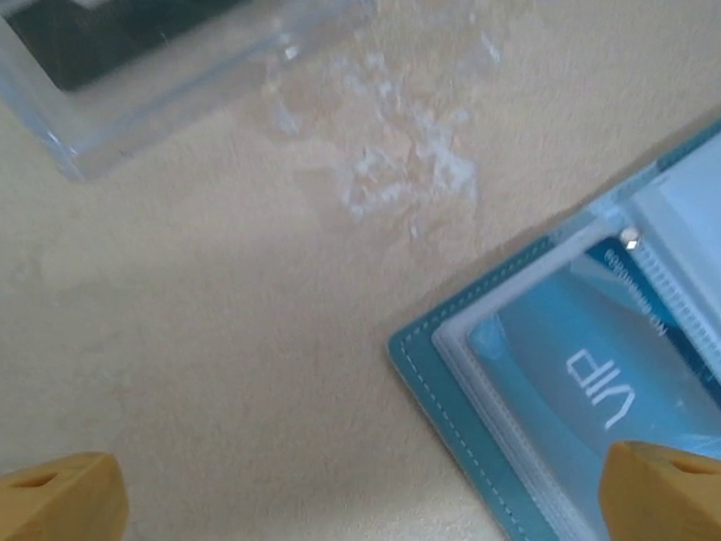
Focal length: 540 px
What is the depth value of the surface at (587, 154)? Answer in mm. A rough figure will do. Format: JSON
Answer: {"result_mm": 170}
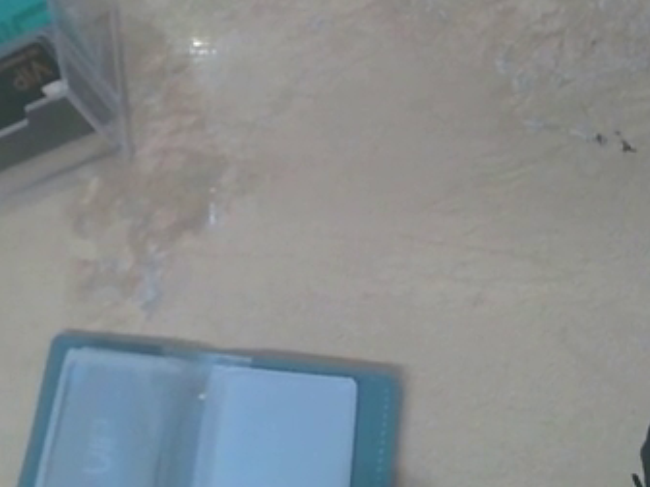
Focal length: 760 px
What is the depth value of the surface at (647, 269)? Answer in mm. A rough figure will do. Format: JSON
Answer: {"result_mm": 264}
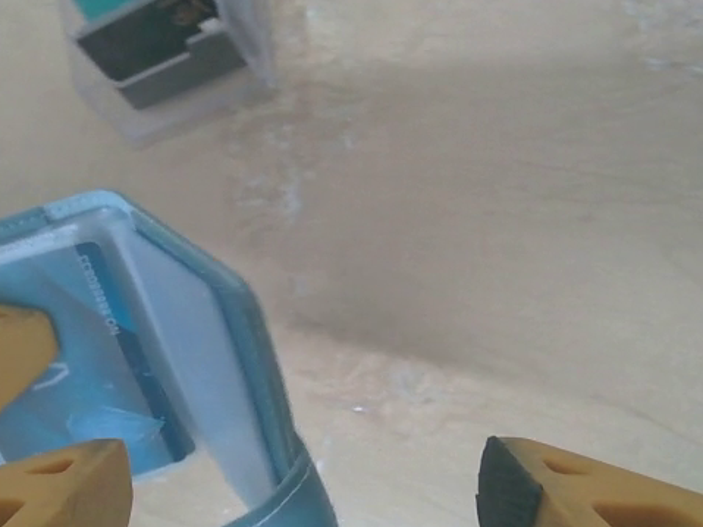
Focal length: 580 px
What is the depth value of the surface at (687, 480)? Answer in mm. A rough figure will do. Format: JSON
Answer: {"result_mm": 221}
